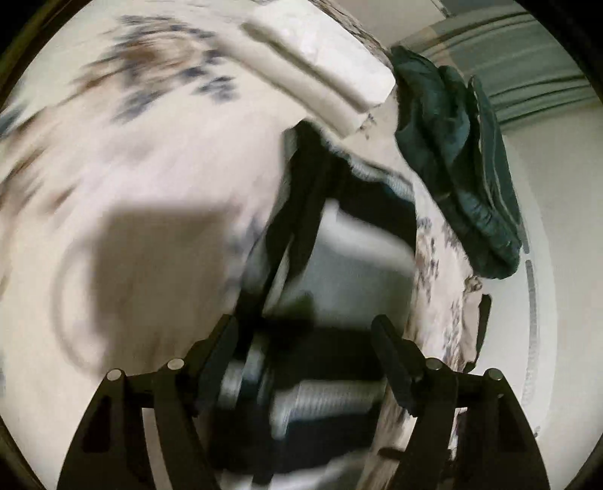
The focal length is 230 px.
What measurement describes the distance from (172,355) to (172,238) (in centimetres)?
8.1

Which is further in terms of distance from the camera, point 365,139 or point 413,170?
point 413,170

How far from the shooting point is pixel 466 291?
73.3 cm

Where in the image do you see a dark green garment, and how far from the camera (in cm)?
(459, 166), 46.5 cm

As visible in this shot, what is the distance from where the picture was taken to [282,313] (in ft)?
0.61

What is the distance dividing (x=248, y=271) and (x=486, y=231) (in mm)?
803

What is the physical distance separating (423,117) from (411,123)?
0.143ft

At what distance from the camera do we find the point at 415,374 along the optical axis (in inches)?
2.62

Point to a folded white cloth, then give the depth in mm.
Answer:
[324, 64], 211 mm

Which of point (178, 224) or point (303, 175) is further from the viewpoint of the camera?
point (303, 175)

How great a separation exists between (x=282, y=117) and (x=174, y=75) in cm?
13.7

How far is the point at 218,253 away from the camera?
0.540 feet

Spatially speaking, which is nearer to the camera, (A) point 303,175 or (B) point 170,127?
(B) point 170,127

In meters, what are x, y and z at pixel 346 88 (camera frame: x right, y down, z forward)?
(0.050, -0.208, 0.237)

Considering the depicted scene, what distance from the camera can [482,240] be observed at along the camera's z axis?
69.2 centimetres

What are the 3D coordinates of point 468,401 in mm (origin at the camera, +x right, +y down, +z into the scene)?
(60, 56, 57)

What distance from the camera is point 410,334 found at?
1.216 ft

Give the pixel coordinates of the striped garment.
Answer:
[350,271]

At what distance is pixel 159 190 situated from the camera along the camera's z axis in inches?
5.41

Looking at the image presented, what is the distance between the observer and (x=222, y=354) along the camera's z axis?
0.281ft

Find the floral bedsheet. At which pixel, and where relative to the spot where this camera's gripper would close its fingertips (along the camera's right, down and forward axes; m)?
(132,151), offset (-0.131, -0.110, -0.008)
